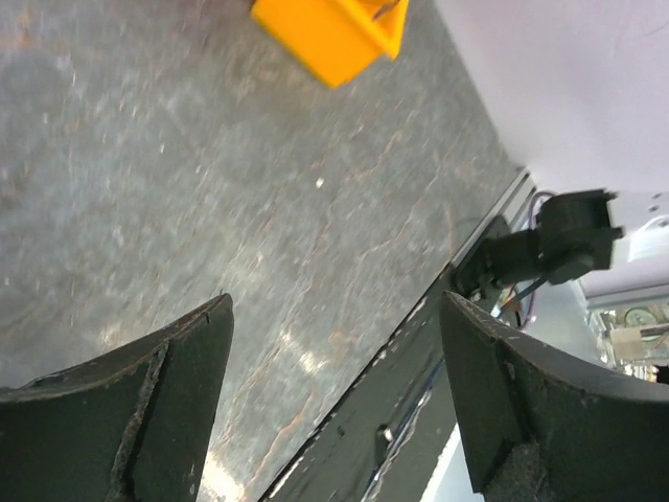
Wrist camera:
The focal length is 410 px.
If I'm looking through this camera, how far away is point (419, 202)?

466 mm

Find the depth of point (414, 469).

342 mm

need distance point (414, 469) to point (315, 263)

192 mm

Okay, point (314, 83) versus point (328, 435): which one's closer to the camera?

point (328, 435)

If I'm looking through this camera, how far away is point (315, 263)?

333 mm

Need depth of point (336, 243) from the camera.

354 mm

